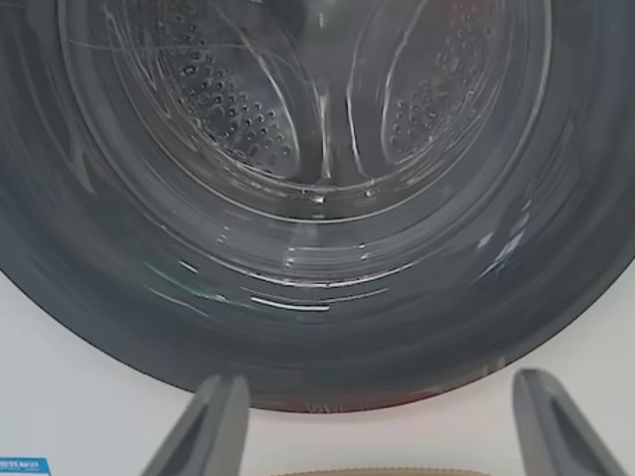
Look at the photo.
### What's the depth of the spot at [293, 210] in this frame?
45.9 centimeters

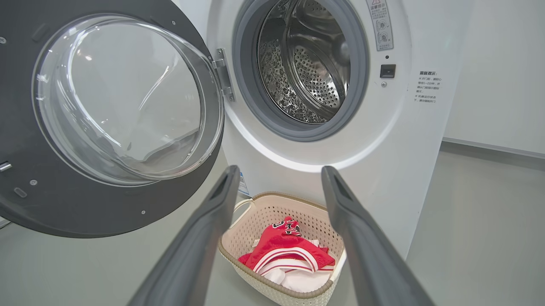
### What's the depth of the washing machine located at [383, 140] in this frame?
37.3 centimeters

